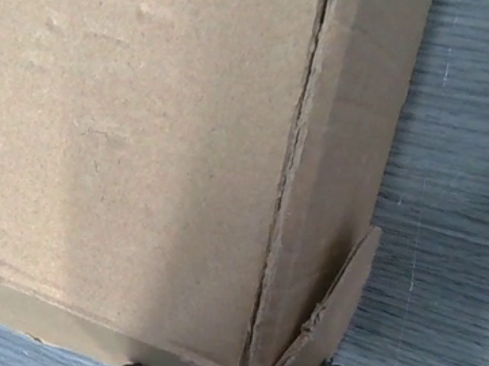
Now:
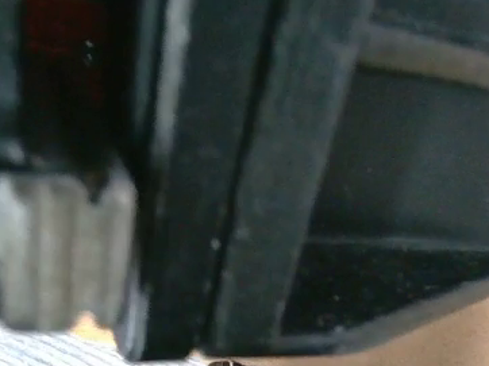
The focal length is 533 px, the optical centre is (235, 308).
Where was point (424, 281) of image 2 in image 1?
moved
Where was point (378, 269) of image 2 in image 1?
moved
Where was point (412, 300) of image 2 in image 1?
moved
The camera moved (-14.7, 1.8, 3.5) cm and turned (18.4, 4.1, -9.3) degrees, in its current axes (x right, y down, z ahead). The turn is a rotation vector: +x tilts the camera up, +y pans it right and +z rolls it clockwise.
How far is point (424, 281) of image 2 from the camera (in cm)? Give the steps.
Same point in image 1: it moved, so can't triangulate
Estimated depth ≈ 6.1 cm
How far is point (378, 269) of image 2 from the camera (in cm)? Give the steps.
Same point in image 1: it moved, so can't triangulate
Estimated depth ≈ 6.2 cm
